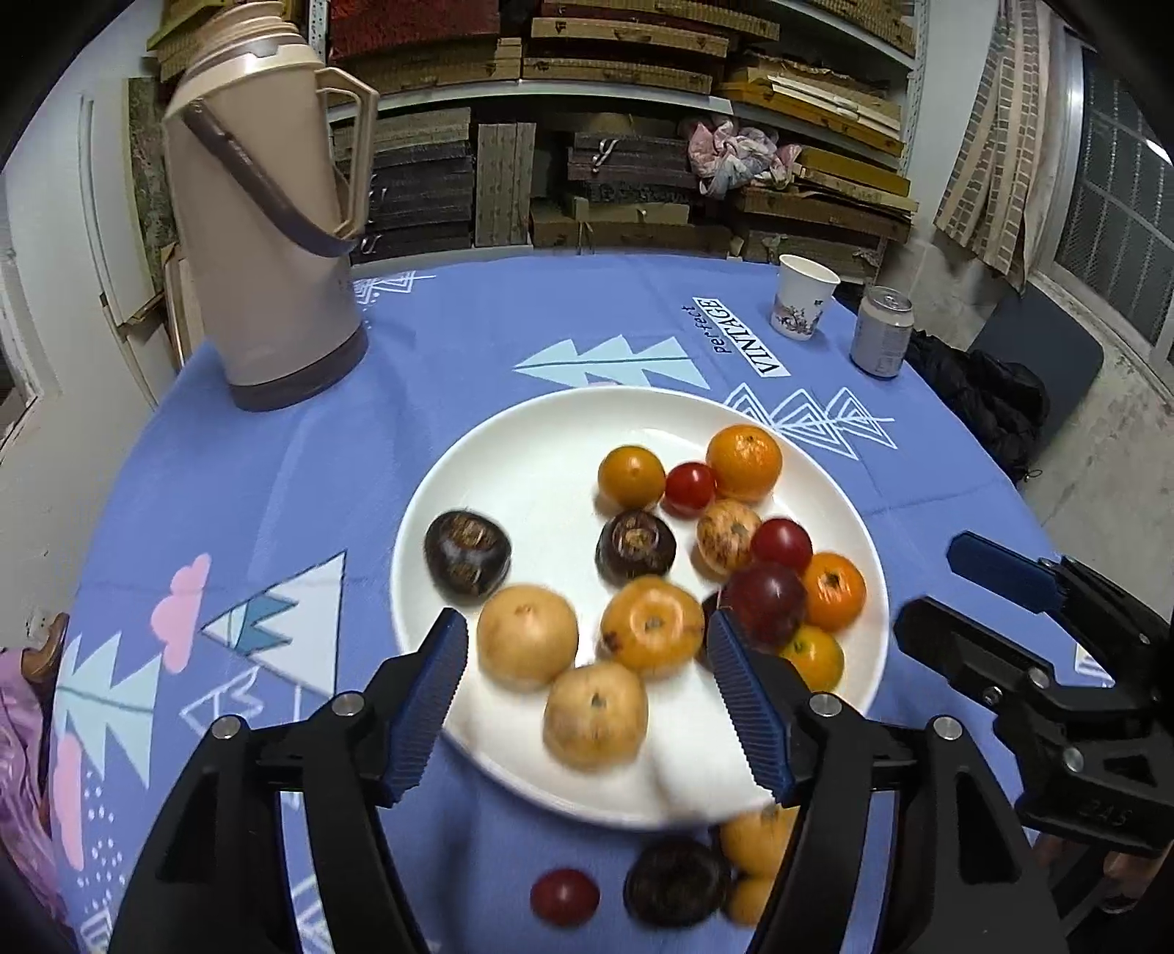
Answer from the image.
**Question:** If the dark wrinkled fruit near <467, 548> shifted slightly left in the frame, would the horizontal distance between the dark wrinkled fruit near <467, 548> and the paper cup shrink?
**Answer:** no

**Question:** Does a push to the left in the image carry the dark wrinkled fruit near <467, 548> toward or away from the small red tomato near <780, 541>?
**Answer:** away from

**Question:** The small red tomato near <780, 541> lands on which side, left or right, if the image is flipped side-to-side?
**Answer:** left

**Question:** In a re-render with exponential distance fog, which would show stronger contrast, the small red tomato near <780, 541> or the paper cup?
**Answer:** the small red tomato

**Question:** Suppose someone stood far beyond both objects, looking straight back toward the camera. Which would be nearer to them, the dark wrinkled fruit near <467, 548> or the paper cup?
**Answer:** the paper cup

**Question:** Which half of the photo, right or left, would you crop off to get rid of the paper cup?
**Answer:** right

